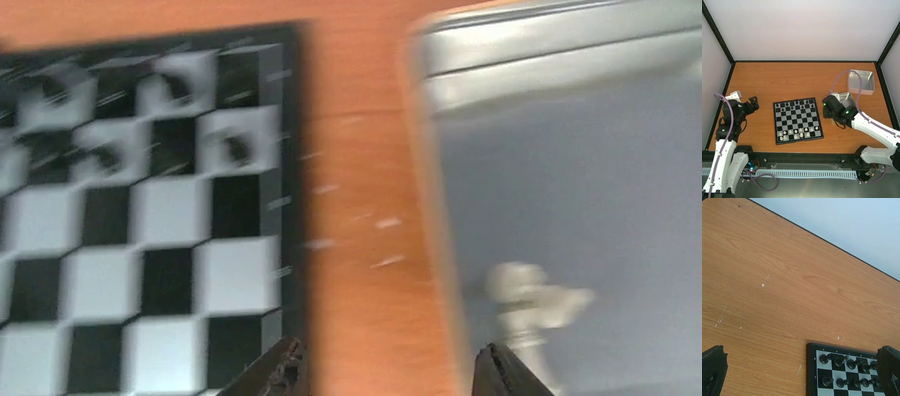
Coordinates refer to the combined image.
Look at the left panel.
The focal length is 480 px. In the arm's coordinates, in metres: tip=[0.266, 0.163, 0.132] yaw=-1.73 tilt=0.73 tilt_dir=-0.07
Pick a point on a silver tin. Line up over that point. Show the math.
Silver tin: at (634, 128)
Where the gripper would land: (420, 335)
Error right in the picture ≈ 0.103 m
Error up in the picture ≈ 0.094 m
Picture right, in the arm's axes = (cos(yaw), sin(yaw)) = (cos(-1.73), sin(-1.73)) = (-0.159, -0.987)
Picture up, in the arm's axes = (-sin(yaw), cos(yaw)) = (0.987, -0.159)
Move = error right · picture right + error up · picture up = 0.103 · (-0.159, -0.987) + 0.094 · (0.987, -0.159) = (0.076, -0.117) m
Goal = tip + move = (0.266, 0.163) + (0.076, -0.117) = (0.342, 0.046) m
Length of the move = √(0.076² + (-0.117)²) = 0.140 m
Already lined up (within 0.02 m)? 0.140 ≥ 0.02, so no
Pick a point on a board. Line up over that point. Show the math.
Board: at (134, 237)
Where the gripper would land: (420, 335)
Error right in the picture ≈ -0.130 m
Error up in the picture ≈ 0.044 m
Picture right, in the arm's axes = (cos(yaw), sin(yaw)) = (cos(-1.73), sin(-1.73)) = (-0.159, -0.987)
Picture up, in the arm's axes = (-sin(yaw), cos(yaw)) = (0.987, -0.159)
Move = error right · picture right + error up · picture up = -0.130 · (-0.159, -0.987) + 0.044 · (0.987, -0.159) = (0.064, 0.121) m
Goal = tip + move = (0.266, 0.163) + (0.064, 0.121) = (0.330, 0.284) m
Length of the move = √(0.064² + 0.121²) = 0.137 m
Already lined up (within 0.02 m)? 0.137 ≥ 0.02, so no
